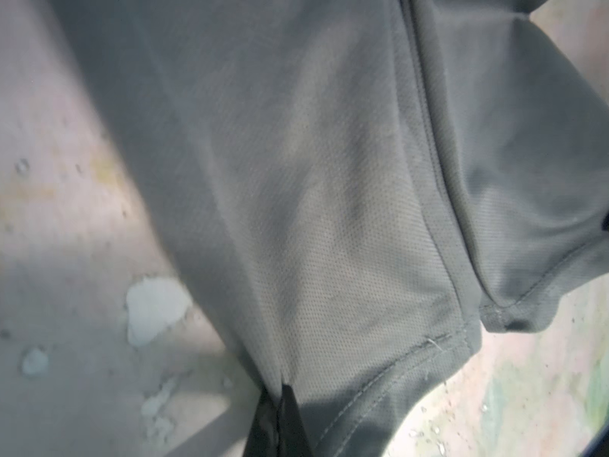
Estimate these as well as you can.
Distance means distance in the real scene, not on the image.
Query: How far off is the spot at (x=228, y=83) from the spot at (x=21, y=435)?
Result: Approximately 110 mm
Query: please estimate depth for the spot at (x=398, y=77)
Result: Approximately 110 mm
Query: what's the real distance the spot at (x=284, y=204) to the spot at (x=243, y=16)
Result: Approximately 55 mm
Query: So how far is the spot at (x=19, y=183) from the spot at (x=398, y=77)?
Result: Approximately 128 mm
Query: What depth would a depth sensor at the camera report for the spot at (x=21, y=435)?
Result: Approximately 56 mm
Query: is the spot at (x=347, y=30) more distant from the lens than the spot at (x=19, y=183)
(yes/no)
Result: Yes
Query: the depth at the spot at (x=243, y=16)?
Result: Approximately 81 mm
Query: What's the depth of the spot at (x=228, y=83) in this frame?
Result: Approximately 81 mm
